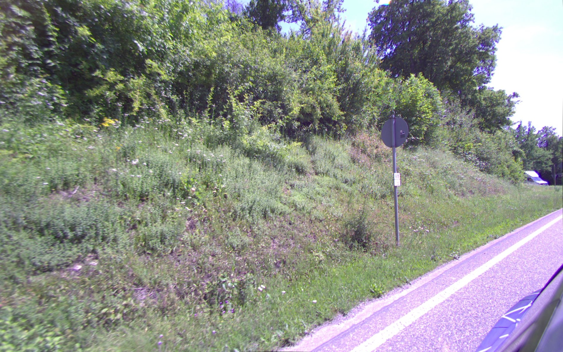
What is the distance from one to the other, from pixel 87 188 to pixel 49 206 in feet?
2.12

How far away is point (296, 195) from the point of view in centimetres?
603

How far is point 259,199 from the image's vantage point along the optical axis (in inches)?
201

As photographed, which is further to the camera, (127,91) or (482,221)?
(482,221)

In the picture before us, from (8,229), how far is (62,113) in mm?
2883

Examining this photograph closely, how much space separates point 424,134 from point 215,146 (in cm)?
1263

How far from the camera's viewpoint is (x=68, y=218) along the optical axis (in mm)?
3235

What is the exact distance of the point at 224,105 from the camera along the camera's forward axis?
668cm

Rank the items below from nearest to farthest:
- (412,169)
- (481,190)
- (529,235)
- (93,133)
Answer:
(93,133), (529,235), (412,169), (481,190)

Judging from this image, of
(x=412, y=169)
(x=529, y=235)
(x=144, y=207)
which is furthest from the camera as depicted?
(x=412, y=169)

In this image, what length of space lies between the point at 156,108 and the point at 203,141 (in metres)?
1.10

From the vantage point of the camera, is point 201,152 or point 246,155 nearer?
point 201,152

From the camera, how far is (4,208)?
304cm

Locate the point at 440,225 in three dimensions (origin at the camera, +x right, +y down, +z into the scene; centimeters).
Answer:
(433, 135, 774)

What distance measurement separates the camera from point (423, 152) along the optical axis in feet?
42.4

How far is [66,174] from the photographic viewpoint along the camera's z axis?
396 cm

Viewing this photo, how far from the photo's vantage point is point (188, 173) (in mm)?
4929

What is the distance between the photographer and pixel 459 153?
18.1 m

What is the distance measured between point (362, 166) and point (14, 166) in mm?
7679

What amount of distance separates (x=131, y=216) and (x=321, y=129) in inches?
295

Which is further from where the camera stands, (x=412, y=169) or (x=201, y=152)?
(x=412, y=169)

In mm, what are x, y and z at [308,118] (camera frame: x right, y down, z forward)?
(944, -1584, 8868)

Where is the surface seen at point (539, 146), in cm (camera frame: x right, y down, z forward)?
(6499, -633, 7237)
